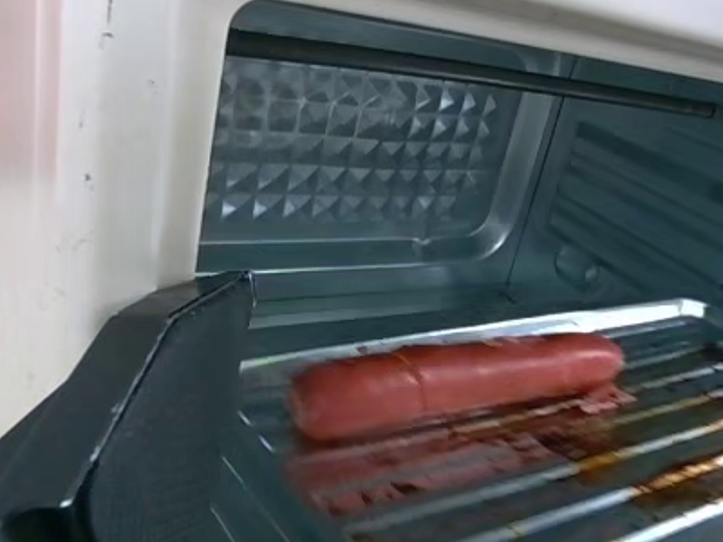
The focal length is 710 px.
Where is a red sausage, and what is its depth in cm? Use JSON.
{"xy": [342, 398], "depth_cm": 19.7}
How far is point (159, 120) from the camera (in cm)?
9.8
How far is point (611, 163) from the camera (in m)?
0.38
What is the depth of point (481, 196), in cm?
40.4
